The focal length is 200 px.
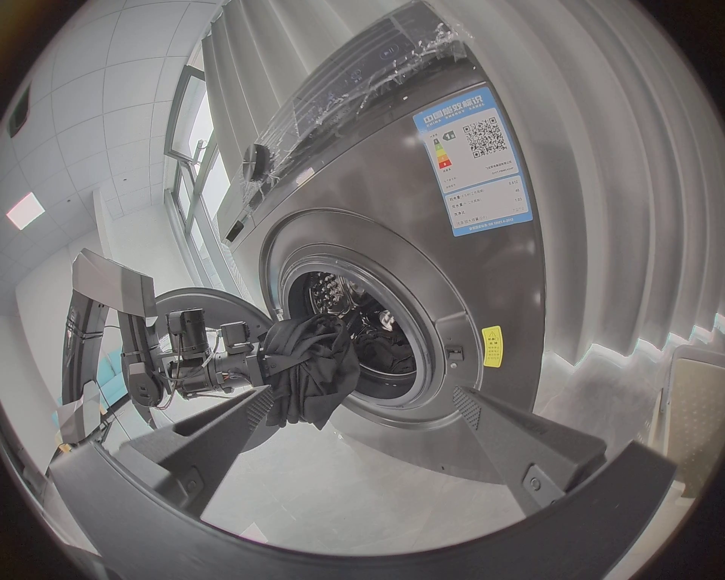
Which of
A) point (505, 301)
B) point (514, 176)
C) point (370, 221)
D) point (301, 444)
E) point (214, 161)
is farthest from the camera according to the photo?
point (214, 161)

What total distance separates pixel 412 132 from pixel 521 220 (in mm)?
113

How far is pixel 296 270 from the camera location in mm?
316

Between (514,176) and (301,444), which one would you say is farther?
(301,444)

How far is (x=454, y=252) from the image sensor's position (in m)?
0.163

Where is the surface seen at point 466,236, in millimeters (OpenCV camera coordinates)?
(88, -45, 151)

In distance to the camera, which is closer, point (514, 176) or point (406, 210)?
point (514, 176)

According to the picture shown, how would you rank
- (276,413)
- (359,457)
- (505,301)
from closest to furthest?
1. (505,301)
2. (276,413)
3. (359,457)

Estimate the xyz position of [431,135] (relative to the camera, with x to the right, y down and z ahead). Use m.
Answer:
(0.055, -0.124, 0.127)

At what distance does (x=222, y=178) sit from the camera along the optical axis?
4.968 ft

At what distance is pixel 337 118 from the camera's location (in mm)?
153

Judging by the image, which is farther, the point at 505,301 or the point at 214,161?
the point at 214,161

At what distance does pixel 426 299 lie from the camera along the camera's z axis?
210 millimetres

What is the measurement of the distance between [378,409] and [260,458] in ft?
2.191

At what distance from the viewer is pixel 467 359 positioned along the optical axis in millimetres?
206

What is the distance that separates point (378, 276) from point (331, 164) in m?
0.137

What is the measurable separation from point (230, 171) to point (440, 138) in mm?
1337

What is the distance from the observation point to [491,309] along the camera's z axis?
16.4 centimetres

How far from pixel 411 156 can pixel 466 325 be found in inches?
6.70

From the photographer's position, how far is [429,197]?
0.504ft

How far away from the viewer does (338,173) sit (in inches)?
7.42

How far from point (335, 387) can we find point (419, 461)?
1.249ft

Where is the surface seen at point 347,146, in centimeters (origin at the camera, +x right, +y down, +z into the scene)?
(-1.5, -14.1, 16.8)
